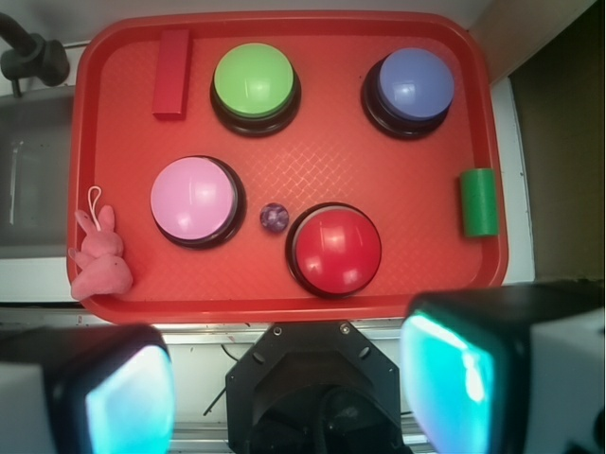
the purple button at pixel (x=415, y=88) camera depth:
26.9 cm.
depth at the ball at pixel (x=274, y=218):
26.9 cm.
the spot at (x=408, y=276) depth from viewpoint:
29.0 cm.
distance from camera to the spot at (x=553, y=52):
25.4 cm.
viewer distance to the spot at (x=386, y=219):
29.3 cm.
